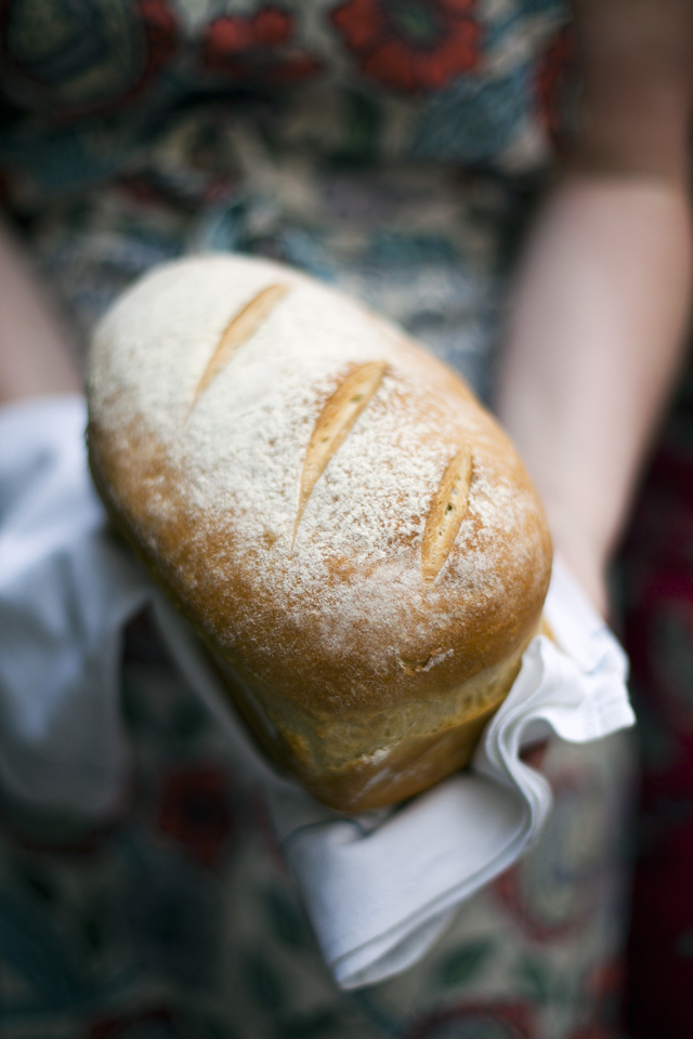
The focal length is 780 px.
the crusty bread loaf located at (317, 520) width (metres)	0.124
